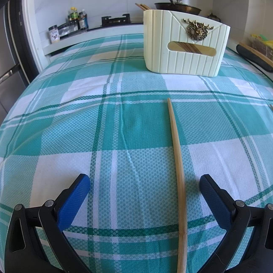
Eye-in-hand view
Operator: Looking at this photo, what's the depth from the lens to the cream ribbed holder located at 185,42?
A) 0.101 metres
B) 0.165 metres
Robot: B
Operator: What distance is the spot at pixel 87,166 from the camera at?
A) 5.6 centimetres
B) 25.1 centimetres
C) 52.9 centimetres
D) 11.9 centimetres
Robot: D
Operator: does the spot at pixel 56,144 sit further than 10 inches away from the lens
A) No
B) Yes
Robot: A
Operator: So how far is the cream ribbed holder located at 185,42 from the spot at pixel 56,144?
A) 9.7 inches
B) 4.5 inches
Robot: A
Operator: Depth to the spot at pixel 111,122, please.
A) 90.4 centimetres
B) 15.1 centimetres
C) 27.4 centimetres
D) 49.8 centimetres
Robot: B
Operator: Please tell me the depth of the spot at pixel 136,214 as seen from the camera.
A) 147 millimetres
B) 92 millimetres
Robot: B
